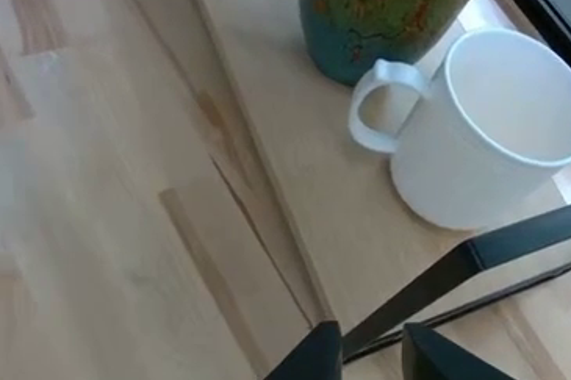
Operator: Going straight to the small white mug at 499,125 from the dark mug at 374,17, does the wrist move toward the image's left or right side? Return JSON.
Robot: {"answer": "right"}
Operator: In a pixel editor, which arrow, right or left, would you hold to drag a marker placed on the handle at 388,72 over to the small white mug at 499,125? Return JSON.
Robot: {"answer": "right"}
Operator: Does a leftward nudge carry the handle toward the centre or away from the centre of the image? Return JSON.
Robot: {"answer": "toward the centre"}
